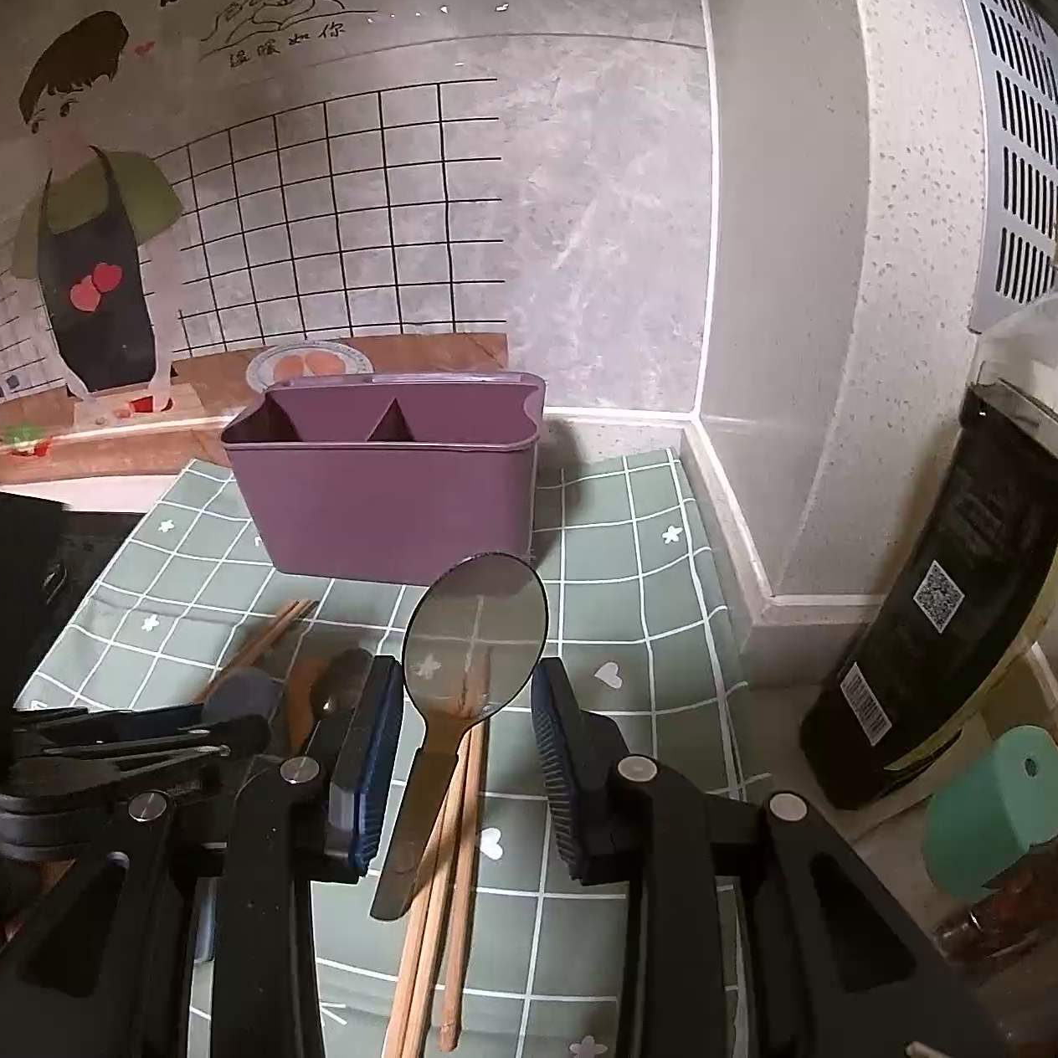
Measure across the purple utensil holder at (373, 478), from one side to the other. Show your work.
True span ~ 13.4 cm
Opposite edges: (382, 374), (386, 580)
Span in pixels = sqrt((386 - 382)**2 + (580 - 374)**2) = 206 px
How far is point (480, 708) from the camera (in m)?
0.123
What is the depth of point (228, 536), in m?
0.382
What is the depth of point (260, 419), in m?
0.317
